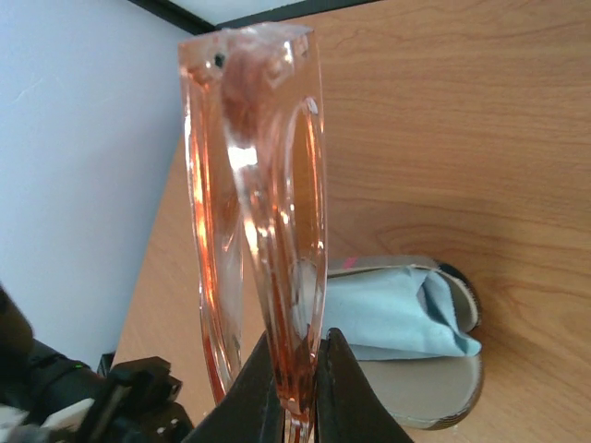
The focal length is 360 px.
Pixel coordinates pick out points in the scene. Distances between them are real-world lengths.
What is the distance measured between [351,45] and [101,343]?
0.791 metres

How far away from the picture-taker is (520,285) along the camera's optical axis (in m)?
0.203

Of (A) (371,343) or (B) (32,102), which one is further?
(B) (32,102)

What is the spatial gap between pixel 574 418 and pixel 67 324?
83.8 cm

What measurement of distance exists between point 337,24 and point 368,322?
0.986 ft

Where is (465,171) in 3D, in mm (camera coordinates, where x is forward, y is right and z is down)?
(240, 114, -32)

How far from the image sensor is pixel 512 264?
0.209 metres

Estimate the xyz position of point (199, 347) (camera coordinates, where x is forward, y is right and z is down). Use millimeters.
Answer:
(473, -125, 168)

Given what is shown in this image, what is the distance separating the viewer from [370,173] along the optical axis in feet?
0.996

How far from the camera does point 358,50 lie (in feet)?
1.122

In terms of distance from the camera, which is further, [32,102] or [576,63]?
[32,102]

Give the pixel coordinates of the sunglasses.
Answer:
(268, 232)

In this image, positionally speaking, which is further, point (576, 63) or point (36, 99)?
point (36, 99)

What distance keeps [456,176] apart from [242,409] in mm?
230

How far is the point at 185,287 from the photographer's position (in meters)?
0.542

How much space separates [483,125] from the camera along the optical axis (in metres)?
0.236

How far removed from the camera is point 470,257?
0.228m

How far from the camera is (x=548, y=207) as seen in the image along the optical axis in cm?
19.9
